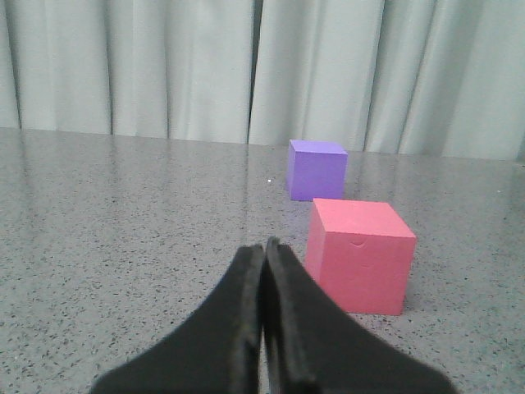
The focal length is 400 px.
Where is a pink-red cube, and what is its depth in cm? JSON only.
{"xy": [359, 248], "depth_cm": 26.1}
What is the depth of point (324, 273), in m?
0.268
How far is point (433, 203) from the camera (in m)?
0.504
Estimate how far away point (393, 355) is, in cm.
6.6
